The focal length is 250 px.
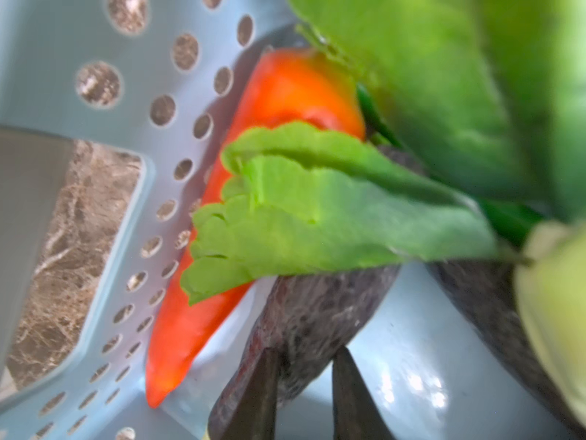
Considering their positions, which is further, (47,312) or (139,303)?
(47,312)

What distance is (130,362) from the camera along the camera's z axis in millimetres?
125

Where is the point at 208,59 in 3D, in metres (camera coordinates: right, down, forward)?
(-0.024, -0.043, 0.072)

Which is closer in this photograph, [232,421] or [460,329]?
[232,421]

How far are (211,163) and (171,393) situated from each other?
0.134 meters

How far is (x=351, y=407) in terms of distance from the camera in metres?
0.064

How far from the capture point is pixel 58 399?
95 mm

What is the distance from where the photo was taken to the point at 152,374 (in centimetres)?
12.3

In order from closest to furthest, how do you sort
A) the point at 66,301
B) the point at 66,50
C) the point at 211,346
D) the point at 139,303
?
1. the point at 66,50
2. the point at 139,303
3. the point at 211,346
4. the point at 66,301

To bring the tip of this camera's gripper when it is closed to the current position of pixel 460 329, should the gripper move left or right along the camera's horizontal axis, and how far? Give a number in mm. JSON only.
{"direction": "right", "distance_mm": 70}

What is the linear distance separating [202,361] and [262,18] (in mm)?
152

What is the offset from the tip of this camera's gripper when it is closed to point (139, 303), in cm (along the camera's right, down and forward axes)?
(-6.8, -1.8, 1.3)

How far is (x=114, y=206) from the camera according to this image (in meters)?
0.143

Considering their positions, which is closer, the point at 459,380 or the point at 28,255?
the point at 459,380

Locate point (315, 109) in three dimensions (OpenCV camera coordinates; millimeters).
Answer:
(6, -26, 63)

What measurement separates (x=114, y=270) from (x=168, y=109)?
0.054 meters

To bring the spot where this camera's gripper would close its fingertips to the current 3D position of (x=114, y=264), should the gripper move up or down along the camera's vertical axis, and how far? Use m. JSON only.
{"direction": "up", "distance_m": 0.037}

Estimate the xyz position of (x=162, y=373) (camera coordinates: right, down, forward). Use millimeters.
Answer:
(-62, 68, 120)

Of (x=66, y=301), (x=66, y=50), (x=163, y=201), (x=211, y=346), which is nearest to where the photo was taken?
(x=66, y=50)

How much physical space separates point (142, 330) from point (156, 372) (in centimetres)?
2.0

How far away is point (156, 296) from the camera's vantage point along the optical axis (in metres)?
0.114

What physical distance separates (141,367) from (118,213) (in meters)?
0.080

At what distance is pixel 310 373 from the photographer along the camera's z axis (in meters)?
0.084

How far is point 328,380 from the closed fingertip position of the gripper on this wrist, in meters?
0.040

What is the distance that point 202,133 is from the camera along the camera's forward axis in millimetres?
85

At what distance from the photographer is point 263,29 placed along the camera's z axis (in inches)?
3.13

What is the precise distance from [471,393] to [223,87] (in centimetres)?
15.5
